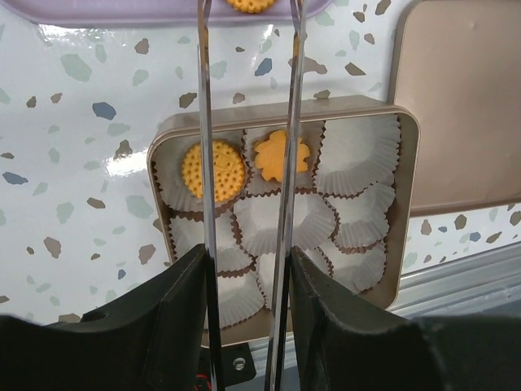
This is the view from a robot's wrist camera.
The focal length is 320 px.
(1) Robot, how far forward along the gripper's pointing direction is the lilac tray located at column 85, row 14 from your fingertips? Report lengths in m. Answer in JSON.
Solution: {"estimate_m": 0.141}
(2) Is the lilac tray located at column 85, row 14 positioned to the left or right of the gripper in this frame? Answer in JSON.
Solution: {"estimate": "left"}
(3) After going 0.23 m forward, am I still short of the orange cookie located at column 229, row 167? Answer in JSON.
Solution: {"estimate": false}
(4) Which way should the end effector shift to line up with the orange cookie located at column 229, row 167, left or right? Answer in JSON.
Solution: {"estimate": "left"}
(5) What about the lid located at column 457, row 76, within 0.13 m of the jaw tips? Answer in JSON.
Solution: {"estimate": false}
